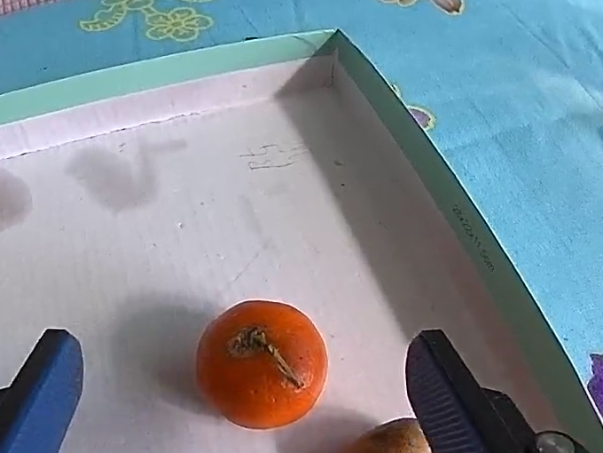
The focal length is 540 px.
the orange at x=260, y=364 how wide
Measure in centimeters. 3.3 cm
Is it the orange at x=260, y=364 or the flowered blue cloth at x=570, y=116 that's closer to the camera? The orange
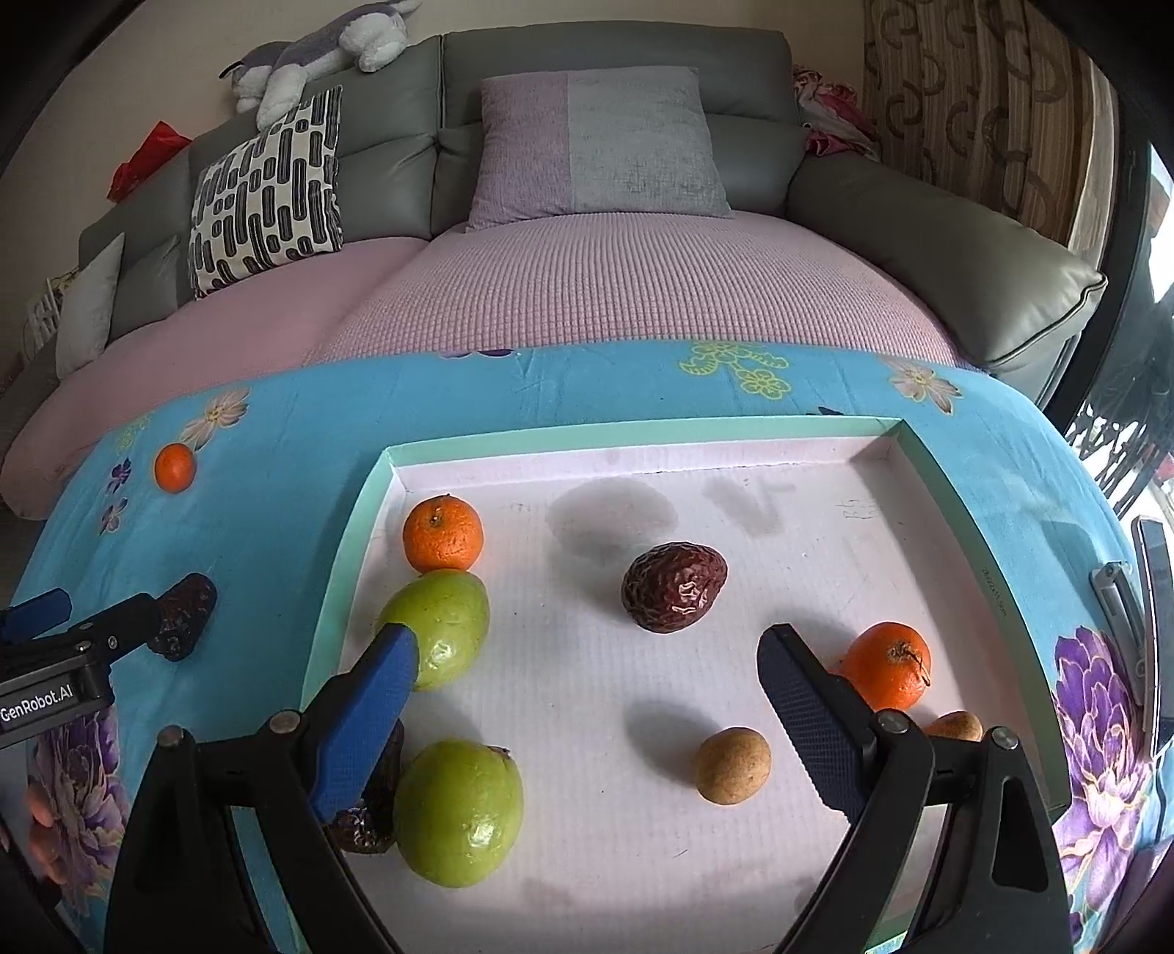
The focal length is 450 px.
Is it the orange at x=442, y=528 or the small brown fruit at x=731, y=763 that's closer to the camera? The small brown fruit
